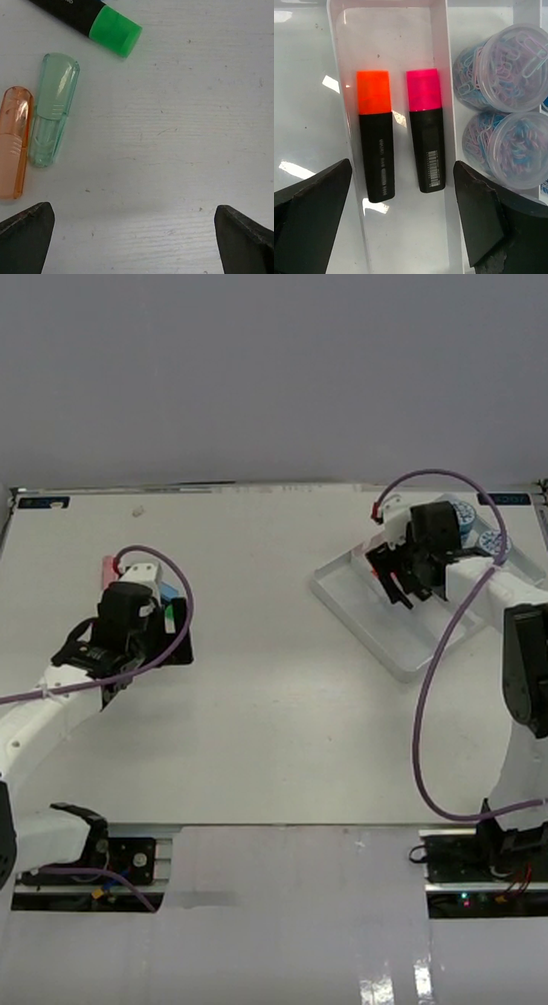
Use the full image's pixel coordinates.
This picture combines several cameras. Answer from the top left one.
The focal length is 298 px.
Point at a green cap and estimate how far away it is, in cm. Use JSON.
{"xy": [105, 25], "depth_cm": 21.6}
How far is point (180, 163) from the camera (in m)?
0.24
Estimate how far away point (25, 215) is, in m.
0.12
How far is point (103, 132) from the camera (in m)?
0.24
